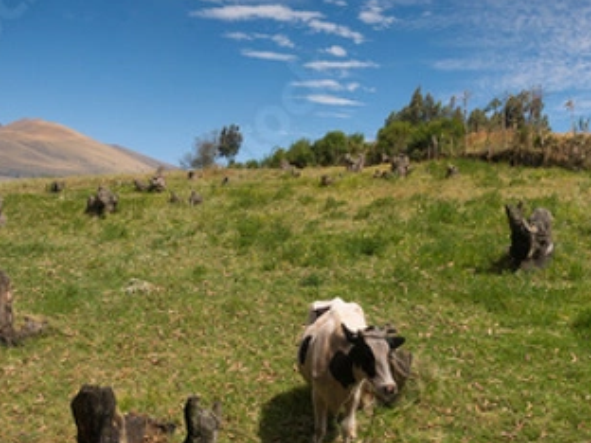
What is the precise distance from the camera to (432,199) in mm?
25494

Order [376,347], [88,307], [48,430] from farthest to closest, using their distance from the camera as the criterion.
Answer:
[88,307] > [48,430] > [376,347]

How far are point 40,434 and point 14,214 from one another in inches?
861

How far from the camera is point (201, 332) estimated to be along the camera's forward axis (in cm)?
1303

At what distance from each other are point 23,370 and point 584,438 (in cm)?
1021

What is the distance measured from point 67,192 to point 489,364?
1164 inches

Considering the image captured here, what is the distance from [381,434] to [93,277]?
1148 centimetres

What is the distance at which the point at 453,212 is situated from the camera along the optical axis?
21.9 meters

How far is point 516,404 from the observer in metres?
9.91

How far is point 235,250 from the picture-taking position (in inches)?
806

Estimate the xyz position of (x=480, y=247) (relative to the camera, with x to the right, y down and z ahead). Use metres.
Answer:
(5.65, 0.76, 17.60)

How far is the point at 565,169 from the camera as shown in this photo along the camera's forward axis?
3398 centimetres

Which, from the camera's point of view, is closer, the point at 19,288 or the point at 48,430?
the point at 48,430

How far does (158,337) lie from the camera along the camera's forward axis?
12739mm

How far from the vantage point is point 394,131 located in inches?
3202

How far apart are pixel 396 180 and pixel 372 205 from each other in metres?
9.05

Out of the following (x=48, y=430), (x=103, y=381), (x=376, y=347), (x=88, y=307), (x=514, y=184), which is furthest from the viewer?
(x=514, y=184)

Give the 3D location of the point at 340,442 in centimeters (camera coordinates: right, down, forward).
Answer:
(67, 350, 892)

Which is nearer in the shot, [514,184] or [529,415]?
[529,415]

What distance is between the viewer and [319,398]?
8.49m

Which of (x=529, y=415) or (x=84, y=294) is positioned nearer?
(x=529, y=415)

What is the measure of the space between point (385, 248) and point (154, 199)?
1646 centimetres

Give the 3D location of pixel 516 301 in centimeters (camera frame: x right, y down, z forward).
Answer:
(524, 191, 1382)
